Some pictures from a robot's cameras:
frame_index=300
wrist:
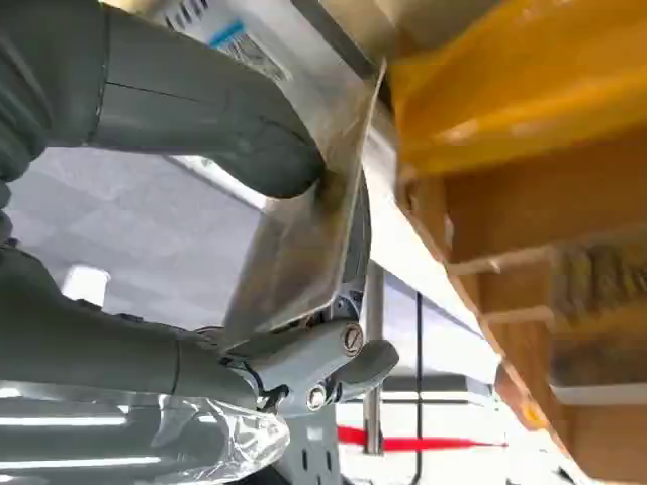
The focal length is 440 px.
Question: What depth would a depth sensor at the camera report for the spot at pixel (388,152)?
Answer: ~0.181 m.

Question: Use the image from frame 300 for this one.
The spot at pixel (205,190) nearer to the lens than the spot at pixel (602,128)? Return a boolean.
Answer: False

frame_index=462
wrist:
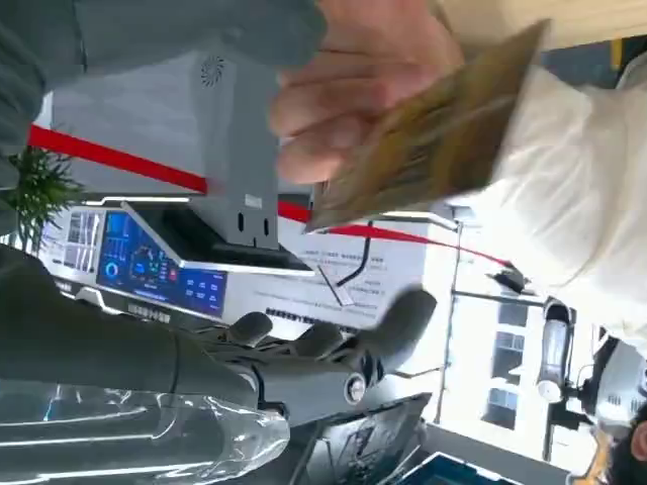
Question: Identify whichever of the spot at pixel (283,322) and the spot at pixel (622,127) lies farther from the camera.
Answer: The spot at pixel (283,322).

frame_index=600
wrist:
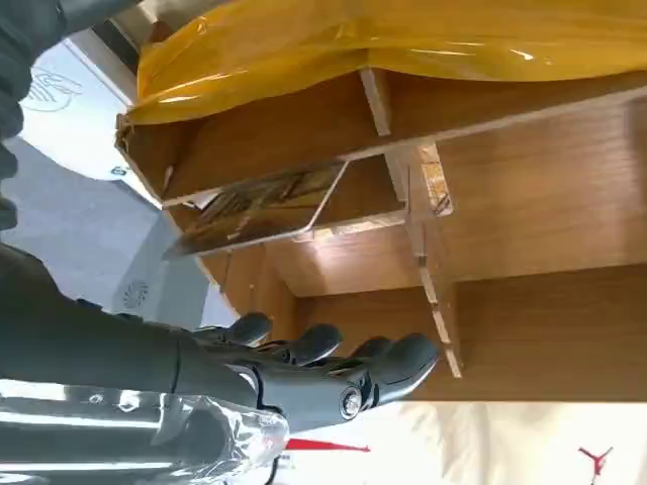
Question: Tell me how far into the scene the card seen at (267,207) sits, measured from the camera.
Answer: ~0.141 m.

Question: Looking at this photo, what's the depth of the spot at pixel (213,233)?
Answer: ~0.141 m.

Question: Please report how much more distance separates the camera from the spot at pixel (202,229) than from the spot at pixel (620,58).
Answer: ~0.030 m.

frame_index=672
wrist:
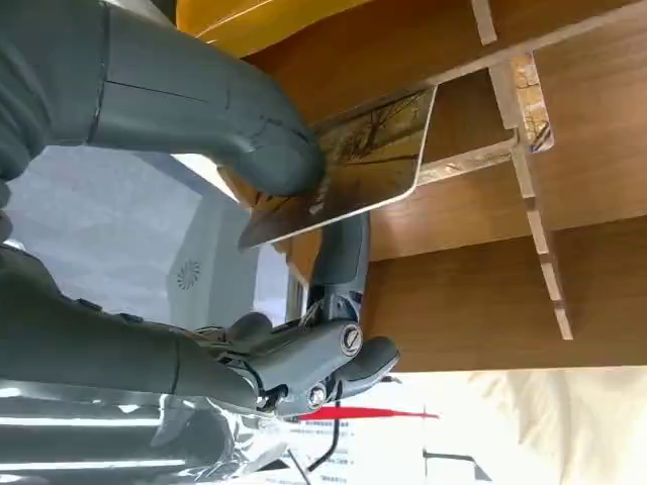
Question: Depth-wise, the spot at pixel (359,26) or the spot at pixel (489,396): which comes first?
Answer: The spot at pixel (359,26).

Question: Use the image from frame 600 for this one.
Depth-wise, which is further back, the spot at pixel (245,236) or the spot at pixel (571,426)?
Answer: The spot at pixel (571,426).

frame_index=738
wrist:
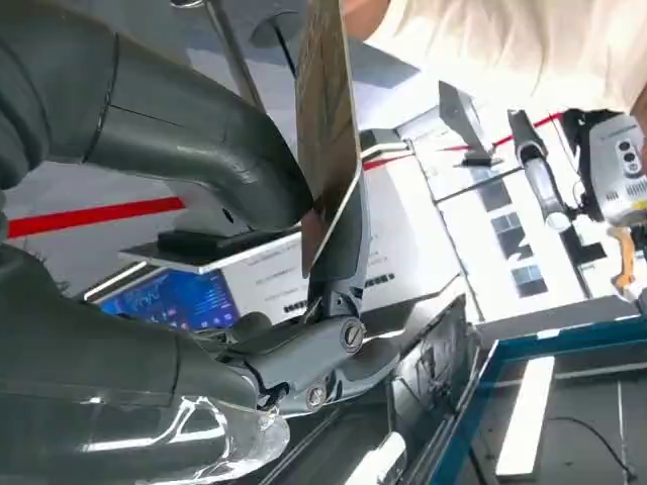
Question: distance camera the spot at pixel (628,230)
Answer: ~1.607 m.

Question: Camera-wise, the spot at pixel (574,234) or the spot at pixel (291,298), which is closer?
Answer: The spot at pixel (574,234).

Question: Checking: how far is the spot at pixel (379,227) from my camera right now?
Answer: ~5.834 m.

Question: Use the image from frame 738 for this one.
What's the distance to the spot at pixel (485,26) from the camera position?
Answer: ~0.580 m.

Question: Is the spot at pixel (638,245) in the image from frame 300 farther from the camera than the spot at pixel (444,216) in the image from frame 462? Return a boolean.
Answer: False

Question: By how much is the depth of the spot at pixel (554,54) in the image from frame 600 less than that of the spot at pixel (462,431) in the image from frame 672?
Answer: 0.462 m.

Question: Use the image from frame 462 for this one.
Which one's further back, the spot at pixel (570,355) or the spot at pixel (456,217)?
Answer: The spot at pixel (456,217).

